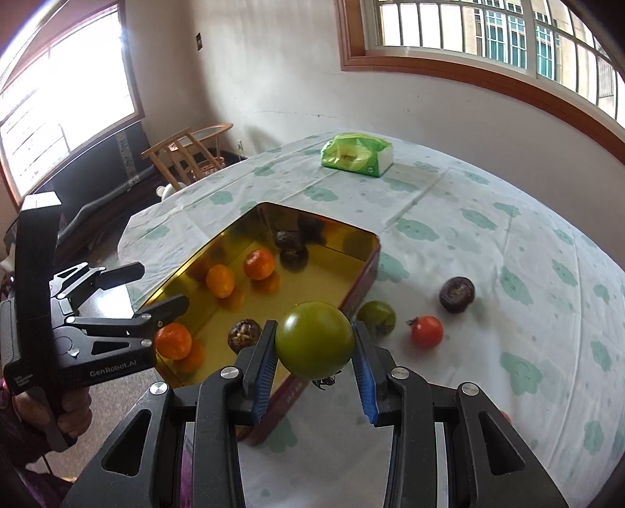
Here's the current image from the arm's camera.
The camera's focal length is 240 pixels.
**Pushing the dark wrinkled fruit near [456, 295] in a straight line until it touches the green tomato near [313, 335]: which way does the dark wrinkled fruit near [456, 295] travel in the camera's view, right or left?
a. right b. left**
b

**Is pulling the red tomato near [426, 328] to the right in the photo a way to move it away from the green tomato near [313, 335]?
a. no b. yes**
b

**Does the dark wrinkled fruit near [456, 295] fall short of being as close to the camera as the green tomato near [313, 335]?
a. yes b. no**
a

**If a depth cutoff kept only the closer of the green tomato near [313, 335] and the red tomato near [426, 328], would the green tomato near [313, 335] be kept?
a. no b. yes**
b

